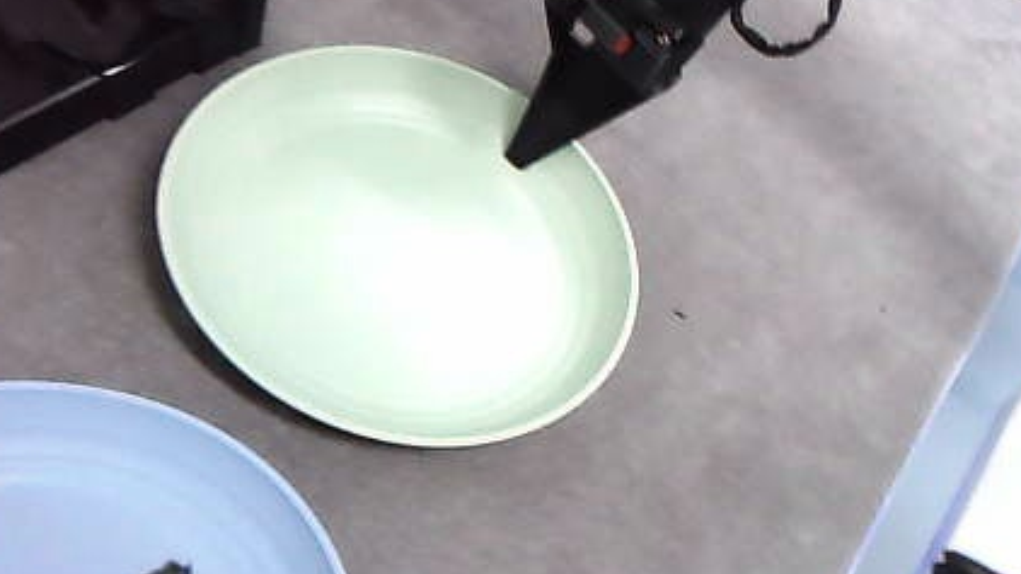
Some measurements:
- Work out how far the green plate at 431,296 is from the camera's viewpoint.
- 47.3 centimeters
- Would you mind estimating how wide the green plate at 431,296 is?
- 20.2 centimeters
